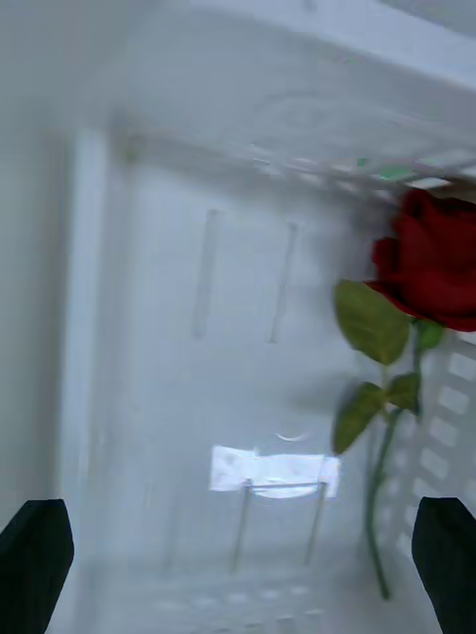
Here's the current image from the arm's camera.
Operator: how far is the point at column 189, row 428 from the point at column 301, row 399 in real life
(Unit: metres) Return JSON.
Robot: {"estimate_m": 0.077}
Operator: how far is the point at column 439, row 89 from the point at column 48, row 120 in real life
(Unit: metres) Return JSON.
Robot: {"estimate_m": 0.177}
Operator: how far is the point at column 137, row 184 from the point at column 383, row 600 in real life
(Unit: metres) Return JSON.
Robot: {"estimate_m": 0.363}
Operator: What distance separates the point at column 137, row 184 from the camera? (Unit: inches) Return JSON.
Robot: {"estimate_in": 8.3}
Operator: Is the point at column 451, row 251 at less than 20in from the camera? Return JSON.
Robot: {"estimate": true}
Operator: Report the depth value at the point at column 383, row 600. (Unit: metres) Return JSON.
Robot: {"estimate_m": 0.312}
